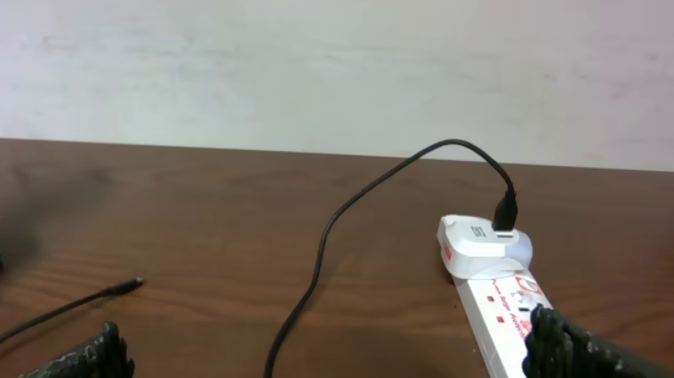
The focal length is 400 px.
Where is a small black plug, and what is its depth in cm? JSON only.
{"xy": [504, 217], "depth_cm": 33.5}
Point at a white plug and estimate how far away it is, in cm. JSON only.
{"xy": [485, 254], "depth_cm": 32.3}
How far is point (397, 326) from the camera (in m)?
0.323
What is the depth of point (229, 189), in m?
0.515
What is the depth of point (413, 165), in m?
0.597
